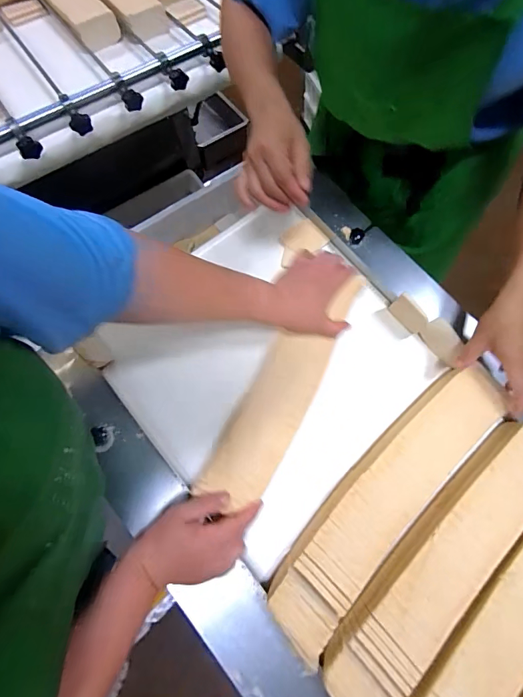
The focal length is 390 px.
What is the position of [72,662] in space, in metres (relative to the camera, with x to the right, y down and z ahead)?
(-0.154, 0.253, 0.375)

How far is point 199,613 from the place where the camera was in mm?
524

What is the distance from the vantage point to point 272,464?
0.500 metres

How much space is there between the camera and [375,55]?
0.398m

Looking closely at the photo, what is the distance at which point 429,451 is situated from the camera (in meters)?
0.519

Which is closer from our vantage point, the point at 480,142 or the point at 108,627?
the point at 108,627

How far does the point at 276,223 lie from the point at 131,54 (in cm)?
43.5

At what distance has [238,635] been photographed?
1.683ft

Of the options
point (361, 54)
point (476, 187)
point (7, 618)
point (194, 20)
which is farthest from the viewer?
point (194, 20)

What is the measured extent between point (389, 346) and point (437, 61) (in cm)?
37.8

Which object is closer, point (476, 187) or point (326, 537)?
point (326, 537)

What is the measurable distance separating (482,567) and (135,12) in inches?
39.23

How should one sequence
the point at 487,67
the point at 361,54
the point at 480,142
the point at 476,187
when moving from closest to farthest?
the point at 487,67
the point at 361,54
the point at 480,142
the point at 476,187

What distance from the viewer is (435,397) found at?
1.750ft

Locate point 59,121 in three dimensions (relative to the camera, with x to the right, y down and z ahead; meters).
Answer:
(-0.323, -0.368, 0.604)

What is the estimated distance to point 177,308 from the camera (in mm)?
431

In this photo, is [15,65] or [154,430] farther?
[15,65]

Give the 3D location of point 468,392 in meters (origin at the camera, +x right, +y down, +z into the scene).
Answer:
(0.282, 0.055, 0.533)

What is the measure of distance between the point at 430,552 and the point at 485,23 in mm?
556

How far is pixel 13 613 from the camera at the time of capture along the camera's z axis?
277mm

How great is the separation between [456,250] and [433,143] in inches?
12.55

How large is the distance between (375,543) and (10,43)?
0.990 metres

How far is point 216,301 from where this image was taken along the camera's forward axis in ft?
1.463
